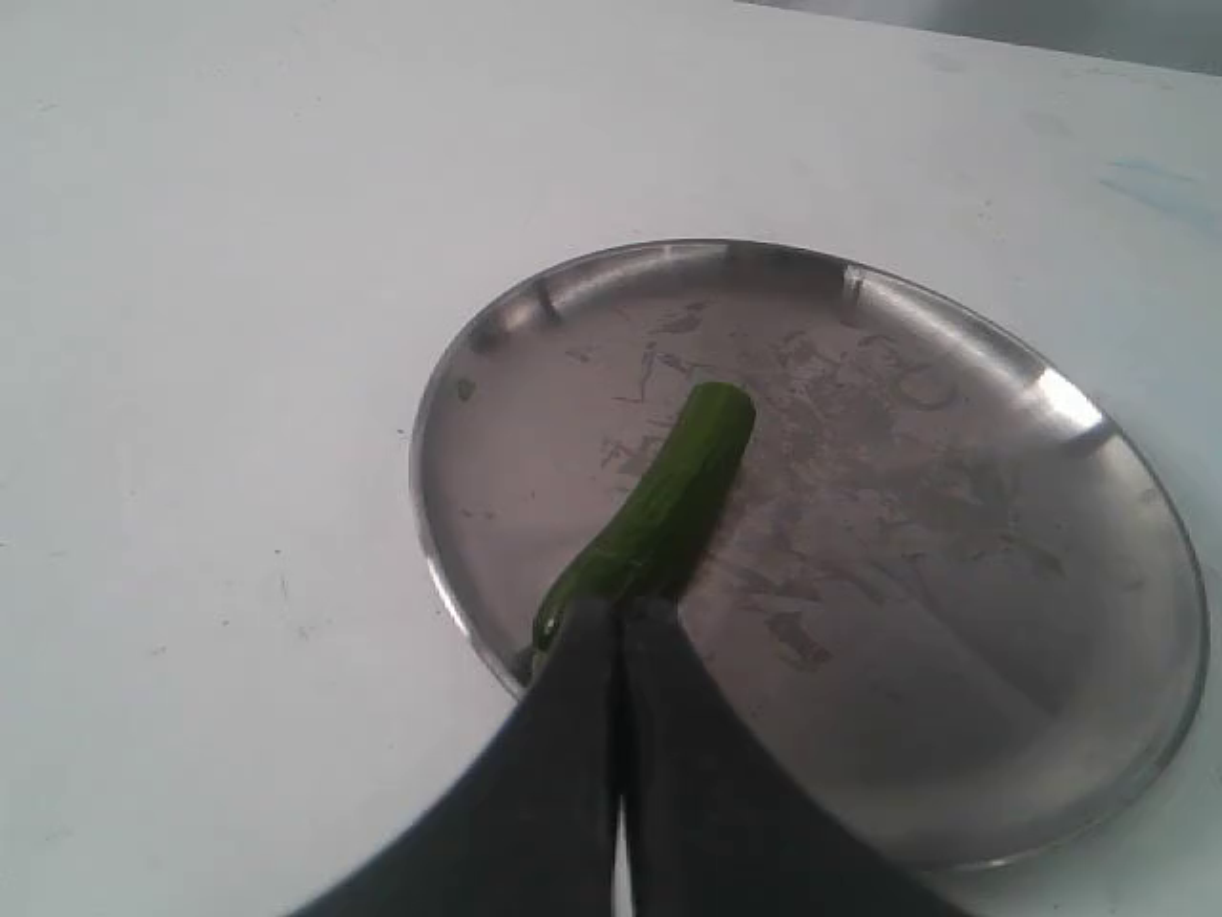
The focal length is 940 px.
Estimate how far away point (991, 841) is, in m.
0.23
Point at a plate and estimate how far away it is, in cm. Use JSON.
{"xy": [944, 602], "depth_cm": 29.1}
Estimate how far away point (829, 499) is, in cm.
31.6
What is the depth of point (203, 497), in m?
0.28
